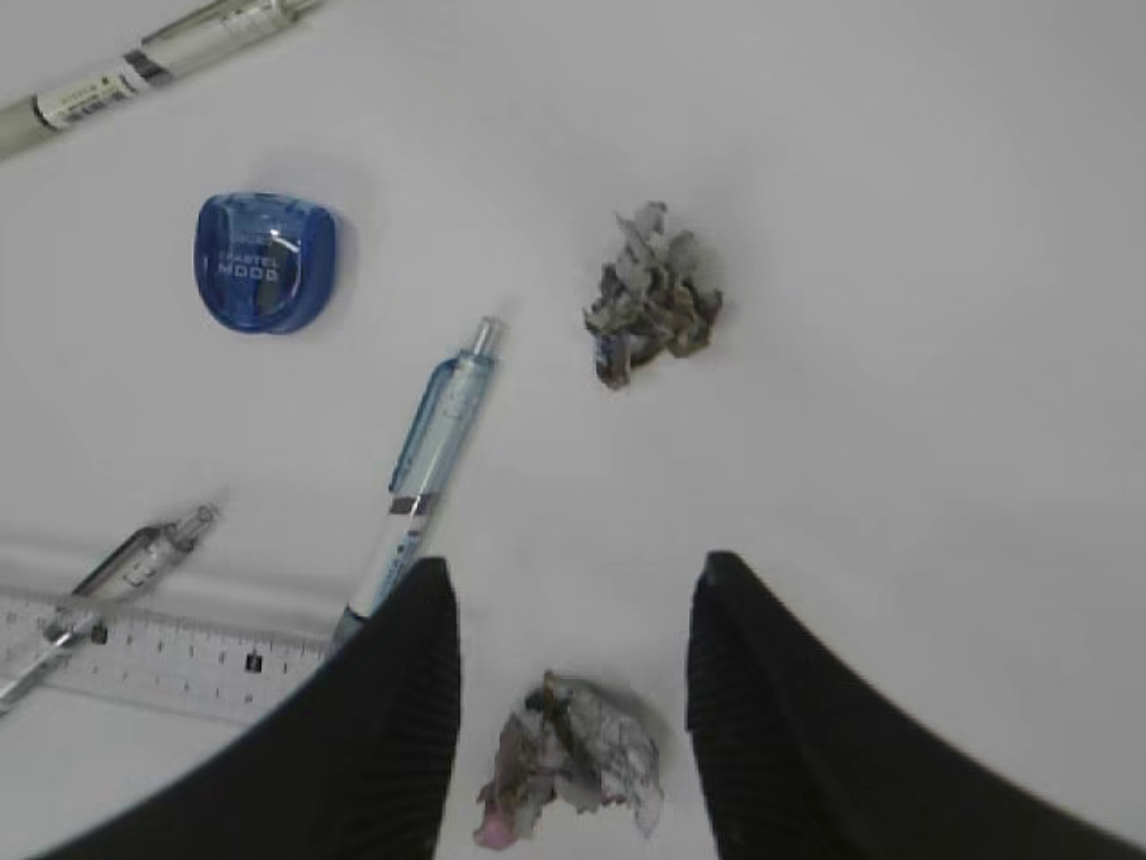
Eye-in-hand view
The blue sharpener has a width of 3.9 centimeters.
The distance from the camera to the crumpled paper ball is 24.3 centimeters.
